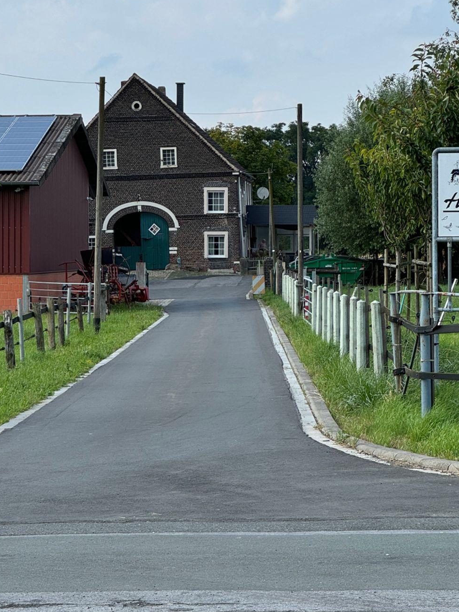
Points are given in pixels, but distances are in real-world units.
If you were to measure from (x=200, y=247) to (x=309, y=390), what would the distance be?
169 feet

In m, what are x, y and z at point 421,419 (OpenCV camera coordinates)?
(1.96, 1.16, 10.62)

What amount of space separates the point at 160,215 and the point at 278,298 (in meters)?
27.7

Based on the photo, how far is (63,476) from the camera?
9205mm

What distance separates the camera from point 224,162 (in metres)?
66.2

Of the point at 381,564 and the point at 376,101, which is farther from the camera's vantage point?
the point at 376,101

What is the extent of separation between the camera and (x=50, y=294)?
121ft

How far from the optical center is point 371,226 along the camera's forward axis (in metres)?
51.6

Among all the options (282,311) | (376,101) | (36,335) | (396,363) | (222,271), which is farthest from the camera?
(222,271)

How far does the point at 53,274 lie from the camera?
125 ft

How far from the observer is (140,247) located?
66.6 m

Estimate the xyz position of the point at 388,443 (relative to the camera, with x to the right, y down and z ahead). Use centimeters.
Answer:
(159, 137, 1038)

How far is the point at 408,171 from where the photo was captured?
16.3m

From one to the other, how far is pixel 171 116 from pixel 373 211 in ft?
154

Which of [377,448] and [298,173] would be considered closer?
[377,448]

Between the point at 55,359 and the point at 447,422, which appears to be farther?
the point at 55,359

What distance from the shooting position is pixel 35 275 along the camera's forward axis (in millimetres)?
36093

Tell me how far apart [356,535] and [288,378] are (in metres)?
10.4

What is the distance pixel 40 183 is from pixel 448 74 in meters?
21.4

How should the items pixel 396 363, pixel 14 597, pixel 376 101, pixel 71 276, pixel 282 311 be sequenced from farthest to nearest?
pixel 71 276 > pixel 282 311 > pixel 376 101 > pixel 396 363 > pixel 14 597

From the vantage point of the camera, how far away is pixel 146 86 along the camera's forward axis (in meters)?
66.6

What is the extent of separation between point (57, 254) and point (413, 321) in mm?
22365

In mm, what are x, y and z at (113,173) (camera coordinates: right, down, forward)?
(-7478, -8577, 66575)
